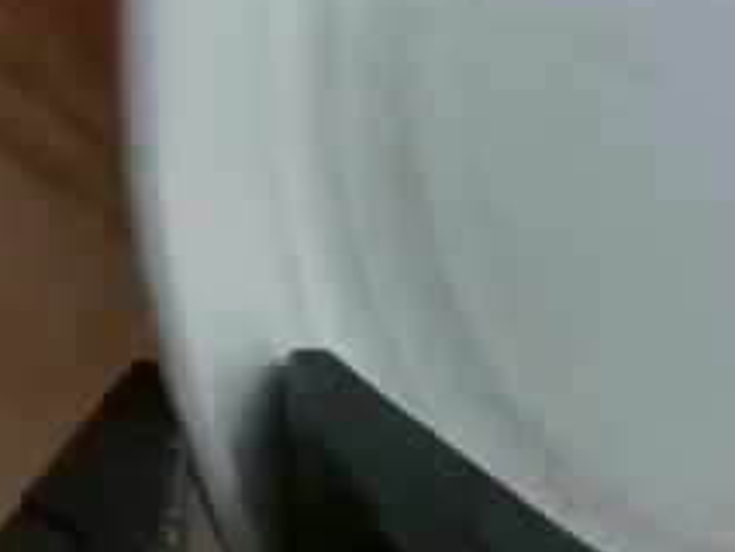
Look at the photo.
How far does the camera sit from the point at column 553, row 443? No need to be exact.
About 14 centimetres.
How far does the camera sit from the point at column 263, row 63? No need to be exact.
About 11 centimetres.
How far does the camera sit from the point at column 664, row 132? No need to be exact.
About 13 centimetres.
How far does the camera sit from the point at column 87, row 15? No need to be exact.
About 11 centimetres.
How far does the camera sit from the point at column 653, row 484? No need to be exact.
About 14 centimetres.
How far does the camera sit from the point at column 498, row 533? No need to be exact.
About 7 centimetres.
